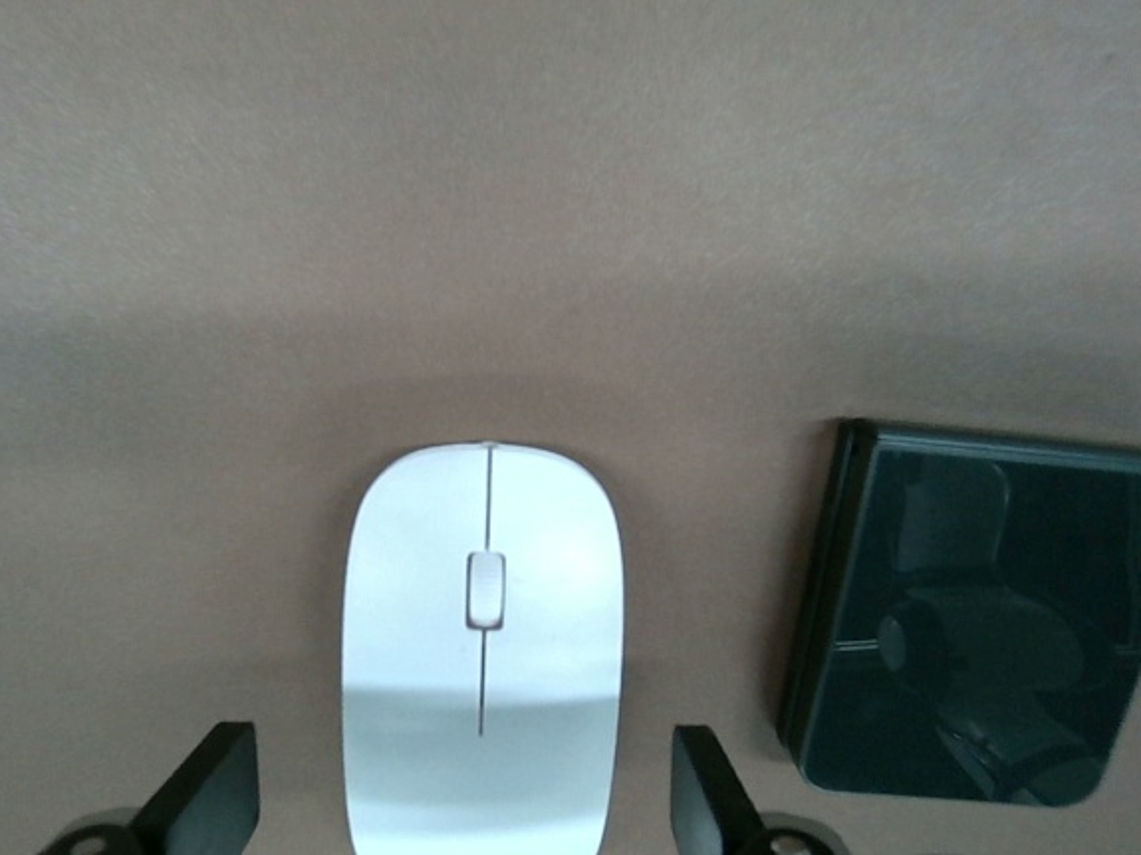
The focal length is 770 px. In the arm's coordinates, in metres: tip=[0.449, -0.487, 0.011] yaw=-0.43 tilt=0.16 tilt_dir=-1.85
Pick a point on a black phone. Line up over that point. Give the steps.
Black phone: pixel (961, 617)
Spot straight below the gripper: (463, 775)
Error right in the picture ≈ 0.105 m
Error up in the picture ≈ 0.033 m
Picture right, in the arm's axes = (cos(yaw), sin(yaw)) = (cos(-0.43), sin(-0.43)) = (0.909, -0.417)
Picture up, in the arm's axes = (-sin(yaw), cos(yaw)) = (0.417, 0.909)
Move = error right · picture right + error up · picture up = 0.105 · (0.909, -0.417) + 0.033 · (0.417, 0.909) = (0.109, -0.014) m
New position = tip + move = (0.449, -0.487) + (0.109, -0.014) = (0.558, -0.501) m
Length of the move = √(0.109² + (-0.014)²) = 0.110 m
Already lined up (within 0.02 m)? 0.110 ≥ 0.02, so no
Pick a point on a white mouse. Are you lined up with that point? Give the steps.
White mouse: pixel (483, 665)
Spot straight below the gripper: (463, 775)
Error right in the picture ≈ 0.005 m
Error up in the picture ≈ 0.029 m
Picture right, in the arm's axes = (cos(yaw), sin(yaw)) = (cos(-0.43), sin(-0.43)) = (0.909, -0.417)
Picture up, in the arm's axes = (-sin(yaw), cos(yaw)) = (0.417, 0.909)
Move = error right · picture right + error up · picture up = 0.005 · (0.909, -0.417) + 0.029 · (0.417, 0.909) = (0.017, 0.024) m
New position = tip + move = (0.449, -0.487) + (0.017, 0.024) = (0.466, -0.463) m
Length of the move = √(0.017² + 0.024²) = 0.029 m
Lined up (within 0.02 m)? 0.029 ≥ 0.02, so no
